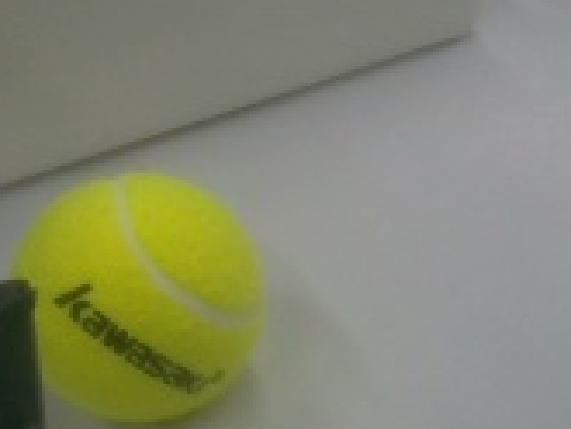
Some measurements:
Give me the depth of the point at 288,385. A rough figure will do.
About 222 mm
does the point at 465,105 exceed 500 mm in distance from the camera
No
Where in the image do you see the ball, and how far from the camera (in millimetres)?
140,299, 173 mm
